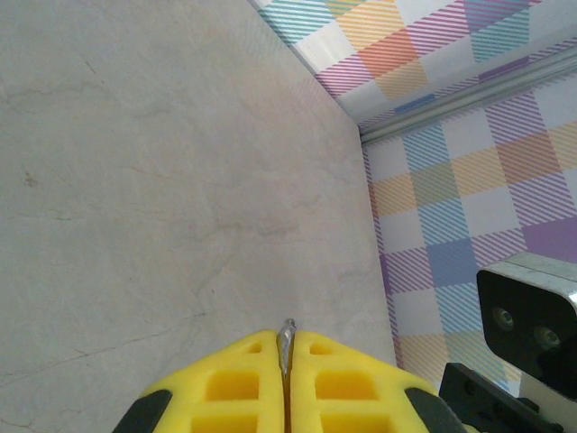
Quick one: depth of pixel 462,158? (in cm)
About 75.2 cm.

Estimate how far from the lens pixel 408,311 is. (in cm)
About 73.5 cm.

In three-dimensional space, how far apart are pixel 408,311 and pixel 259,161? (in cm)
About 50.6 cm.

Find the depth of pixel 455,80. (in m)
About 0.726 m.

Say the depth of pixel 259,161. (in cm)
About 41.2 cm.

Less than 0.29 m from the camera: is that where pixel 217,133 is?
Nope.

